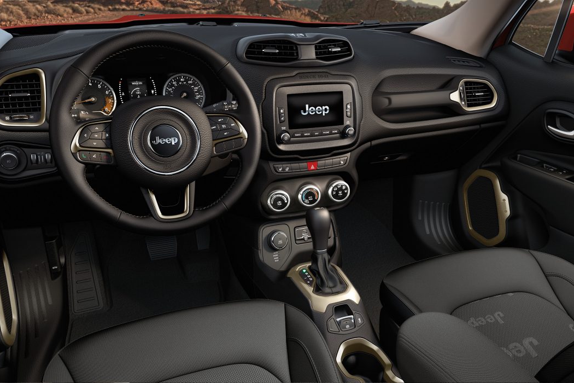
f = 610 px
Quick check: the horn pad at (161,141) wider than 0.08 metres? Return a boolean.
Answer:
true
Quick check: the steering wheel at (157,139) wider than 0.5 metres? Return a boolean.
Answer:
false
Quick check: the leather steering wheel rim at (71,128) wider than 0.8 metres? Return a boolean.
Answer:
false
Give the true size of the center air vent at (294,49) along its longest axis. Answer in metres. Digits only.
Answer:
0.26
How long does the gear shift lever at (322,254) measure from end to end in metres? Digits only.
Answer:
0.20
